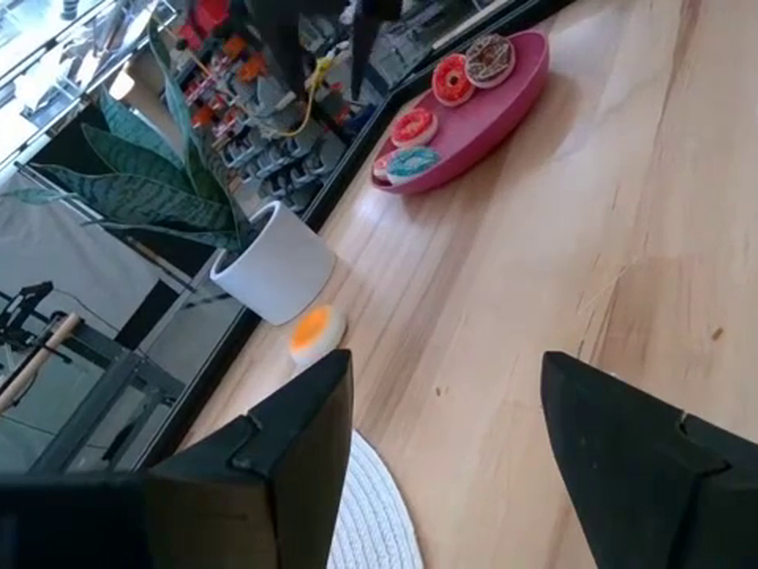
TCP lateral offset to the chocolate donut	69 mm to the right
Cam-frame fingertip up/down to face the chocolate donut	up
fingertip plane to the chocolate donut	428 mm
